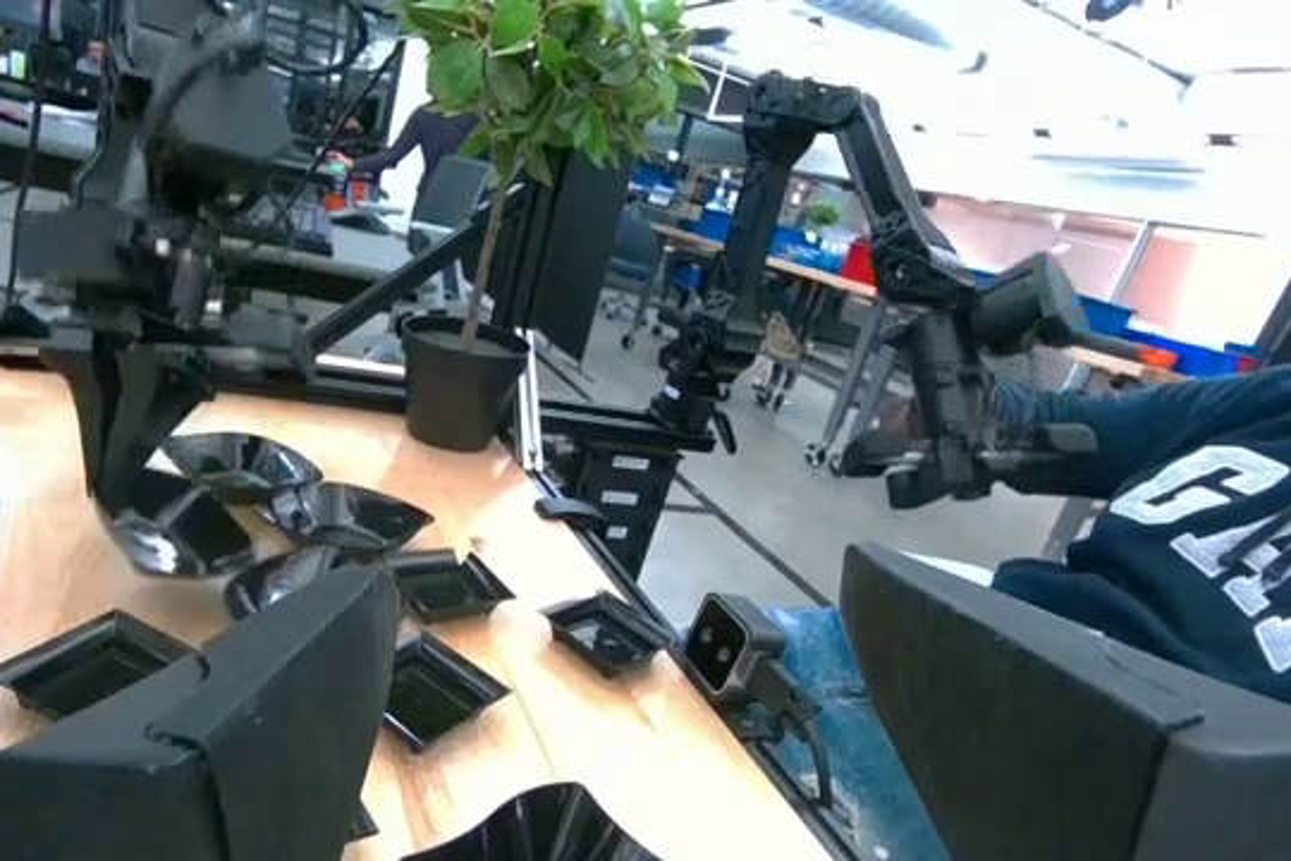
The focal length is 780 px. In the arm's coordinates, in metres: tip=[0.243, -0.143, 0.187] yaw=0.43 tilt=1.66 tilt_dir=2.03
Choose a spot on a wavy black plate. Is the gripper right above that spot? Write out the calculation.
Wavy black plate: pixel (245, 467)
Where the gripper would land: below the picture
Gap right in the picture ≈ -0.165 m
Gap up in the picture ≈ 0.357 m
Picture right, in the arm's axes = (cos(yaw), sin(yaw)) = (cos(0.43), sin(0.43)) = (0.909, 0.417)
Picture up, in the arm's axes = (-sin(yaw), cos(yaw)) = (-0.417, 0.909)
Move = gap right × picture right + gap up × picture up = -0.165 × (0.909, 0.417) + 0.357 × (-0.417, 0.909) = (-0.299, 0.256) m
Target = tip + move = (0.243, -0.143) + (-0.299, 0.256) = (-0.056, 0.113) m
Length of the move = √((-0.299)² + 0.256²) = 0.394 m
Lined up (within 0.02 m)? 0.394 ≥ 0.02, so no
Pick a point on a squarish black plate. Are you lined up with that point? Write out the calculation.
Squarish black plate: pixel (335, 513)
Where the gripper would land: below the picture
Gap right in the picture ≈ -0.102 m
Gap up in the picture ≈ 0.342 m
Picture right, in the arm's axes = (cos(yaw), sin(yaw)) = (cos(0.43), sin(0.43)) = (0.909, 0.417)
Picture up, in the arm's axes = (-sin(yaw), cos(yaw)) = (-0.417, 0.909)
Move = gap right × picture right + gap up × picture up = -0.102 × (0.909, 0.417) + 0.342 × (-0.417, 0.909) = (-0.235, 0.268) m
Target = tip + move = (0.243, -0.143) + (-0.235, 0.268) = (0.008, 0.125) m
Length of the move = √((-0.235)² + 0.268²) = 0.356 m
Lined up (within 0.02 m)? 0.356 ≥ 0.02, so no
